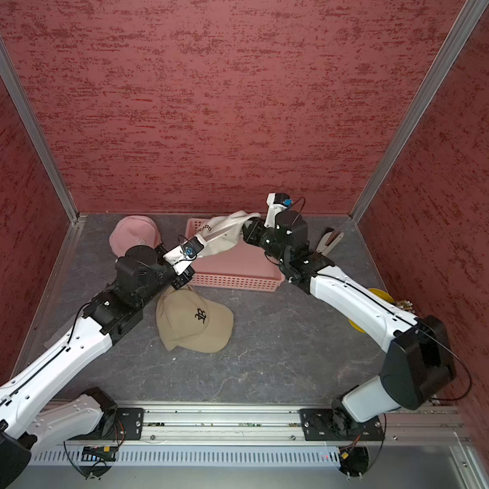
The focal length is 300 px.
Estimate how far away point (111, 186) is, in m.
1.162
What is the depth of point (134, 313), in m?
0.529
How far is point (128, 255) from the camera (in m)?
0.522
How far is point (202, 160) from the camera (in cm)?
106.3
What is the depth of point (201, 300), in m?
0.969
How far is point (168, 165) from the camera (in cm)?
108.4
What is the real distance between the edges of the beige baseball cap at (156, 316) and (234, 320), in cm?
23.9
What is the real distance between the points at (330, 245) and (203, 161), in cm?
56.5
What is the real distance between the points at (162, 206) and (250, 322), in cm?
60.3
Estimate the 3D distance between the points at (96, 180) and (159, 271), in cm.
69.5
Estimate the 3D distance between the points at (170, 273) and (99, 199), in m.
0.744
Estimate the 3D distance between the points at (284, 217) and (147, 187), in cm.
68.2
